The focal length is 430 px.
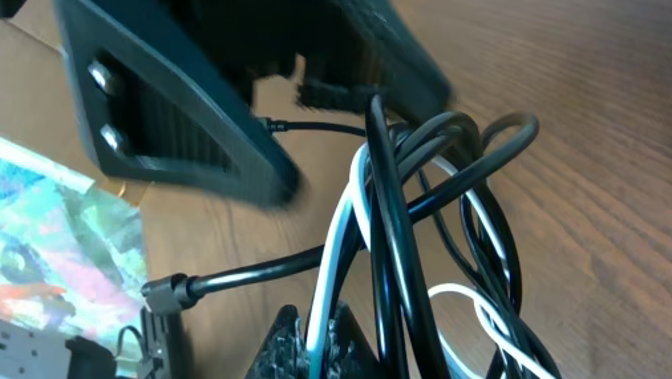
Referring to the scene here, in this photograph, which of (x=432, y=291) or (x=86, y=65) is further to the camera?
(x=432, y=291)

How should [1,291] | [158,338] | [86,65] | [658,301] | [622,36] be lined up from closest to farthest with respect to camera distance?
[86,65]
[658,301]
[622,36]
[158,338]
[1,291]

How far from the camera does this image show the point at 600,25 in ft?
1.204

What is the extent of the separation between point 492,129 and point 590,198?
0.102 metres

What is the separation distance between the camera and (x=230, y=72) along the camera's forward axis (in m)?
0.166

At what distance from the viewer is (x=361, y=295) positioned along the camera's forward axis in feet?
1.315

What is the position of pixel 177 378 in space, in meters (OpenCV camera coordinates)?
(-0.192, 0.228, 0.504)

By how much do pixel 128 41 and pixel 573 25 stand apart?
1.296 ft

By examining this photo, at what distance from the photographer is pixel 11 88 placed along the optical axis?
73.5 centimetres

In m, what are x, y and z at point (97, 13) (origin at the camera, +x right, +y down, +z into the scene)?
(-0.059, -0.043, 0.101)

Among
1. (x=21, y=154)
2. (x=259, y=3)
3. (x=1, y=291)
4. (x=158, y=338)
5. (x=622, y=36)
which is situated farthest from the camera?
(x=1, y=291)

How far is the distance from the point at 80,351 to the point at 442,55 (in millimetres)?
488

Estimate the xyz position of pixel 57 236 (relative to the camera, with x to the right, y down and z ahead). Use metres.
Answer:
(-0.619, 0.103, 0.909)

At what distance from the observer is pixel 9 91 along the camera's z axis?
0.735 meters

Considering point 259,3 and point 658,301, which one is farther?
point 658,301

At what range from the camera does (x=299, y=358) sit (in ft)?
0.248

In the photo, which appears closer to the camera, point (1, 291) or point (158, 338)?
point (158, 338)

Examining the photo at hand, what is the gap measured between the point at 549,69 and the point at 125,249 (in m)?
0.952

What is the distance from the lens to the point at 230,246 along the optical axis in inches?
23.31

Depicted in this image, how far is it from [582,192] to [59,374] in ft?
1.532

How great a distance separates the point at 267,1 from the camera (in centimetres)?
15.8

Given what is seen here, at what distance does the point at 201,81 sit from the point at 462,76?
38.8 cm

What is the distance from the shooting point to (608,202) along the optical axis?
0.301 m
